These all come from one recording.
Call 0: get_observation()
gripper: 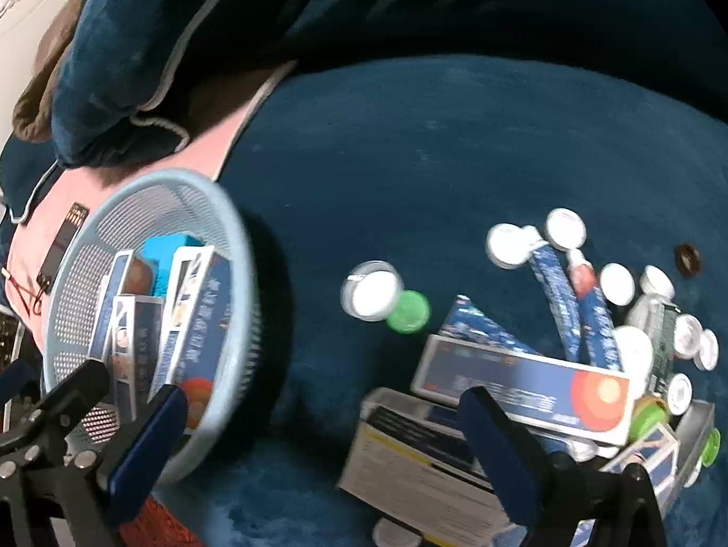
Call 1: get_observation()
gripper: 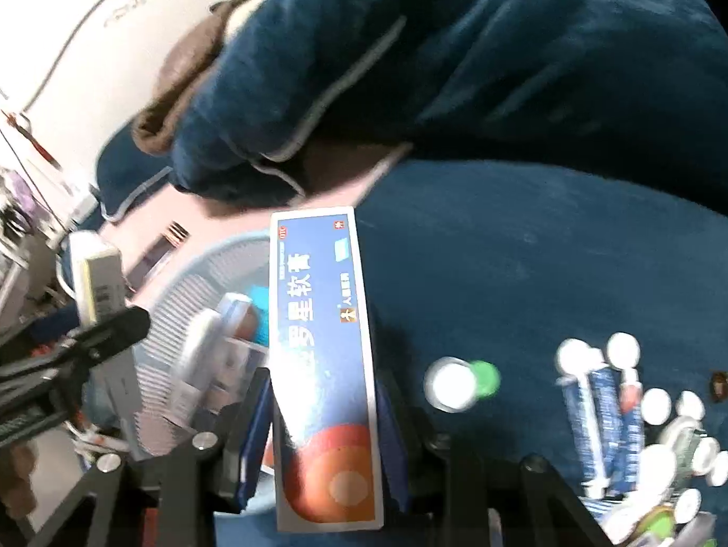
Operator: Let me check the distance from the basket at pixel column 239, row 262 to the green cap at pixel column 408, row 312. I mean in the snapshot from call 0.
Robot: 0.112 meters
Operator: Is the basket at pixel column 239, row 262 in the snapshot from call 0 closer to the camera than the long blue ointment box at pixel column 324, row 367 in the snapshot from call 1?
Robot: No
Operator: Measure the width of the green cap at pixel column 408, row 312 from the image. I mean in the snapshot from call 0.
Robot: 0.025 meters
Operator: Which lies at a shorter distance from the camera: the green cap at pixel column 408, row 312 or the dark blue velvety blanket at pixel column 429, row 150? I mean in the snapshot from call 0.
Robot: The green cap
